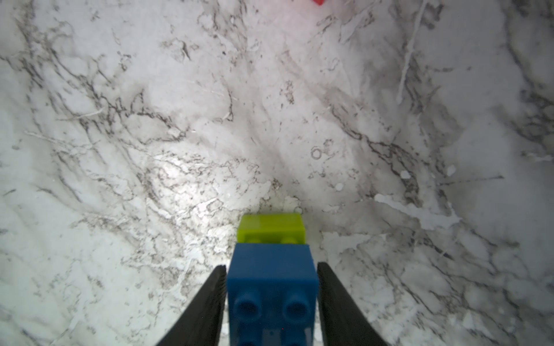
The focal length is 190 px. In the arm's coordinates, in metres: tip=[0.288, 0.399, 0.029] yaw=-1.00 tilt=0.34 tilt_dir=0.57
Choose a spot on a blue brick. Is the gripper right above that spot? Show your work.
Blue brick: at (272, 276)
Spot straight below the gripper: (271, 278)
Error right in the picture ~ 0.001 m
Error up in the picture ~ 0.017 m
Picture right, in the arm's axes = (cos(yaw), sin(yaw)) = (cos(-1.00), sin(-1.00)) = (0.540, -0.841)
Picture up, in the arm's axes = (-sin(yaw), cos(yaw)) = (0.841, 0.540)
Move = error right * picture right + error up * picture up = 0.001 * (0.540, -0.841) + 0.017 * (0.841, 0.540) = (0.015, 0.008) m
Target = tip + move = (0.288, 0.399) + (0.015, 0.008) = (0.303, 0.407) m
Length of the move = sqrt(0.015**2 + 0.008**2) = 0.017 m
Lined up (within 0.02 m)? 0.017 < 0.02, so yes
